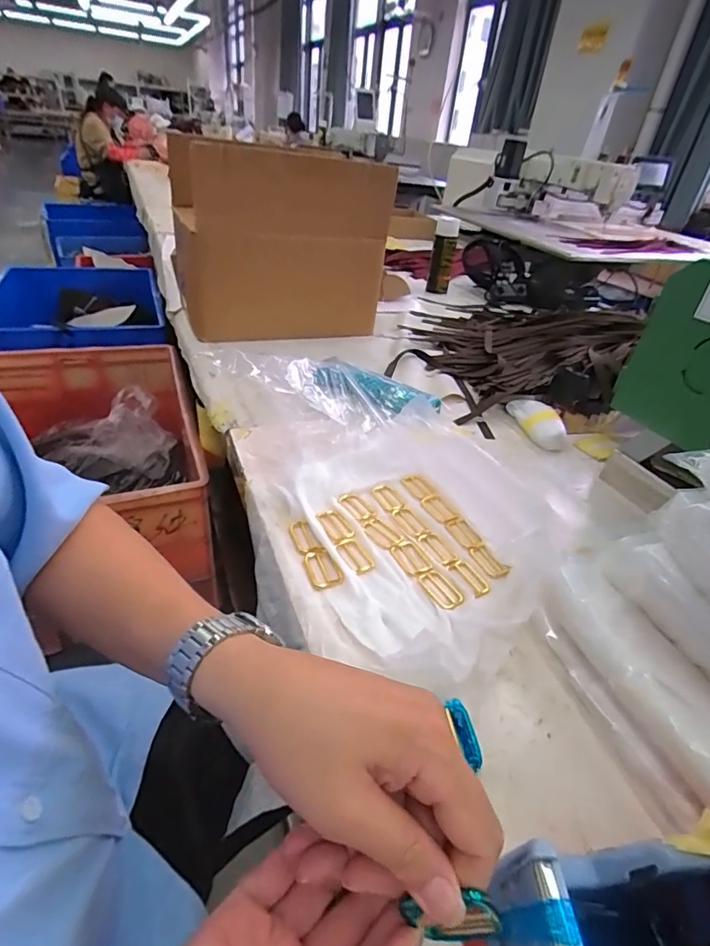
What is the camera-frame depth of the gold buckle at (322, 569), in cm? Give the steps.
Edges: (309, 550), (328, 589)
True span across the line of sight ≈ 4.2 cm
Span in pixels = √((328 - 309)² + (589 - 550)²) = 43 px
Focal length ≈ 470 px
Depth = focal length × true span / span in pixels = 470 × 4.2 / 43 = 45.9 cm
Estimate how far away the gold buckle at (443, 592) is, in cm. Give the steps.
Edges: (421, 573), (456, 608)
True span across the line of sight ≈ 4.8 cm
Span in pixels = √((456 - 421)² + (608 - 573)²) = 49 px
Depth = focal length × true span / span in pixels = 470 × 4.8 / 49 = 46.0 cm
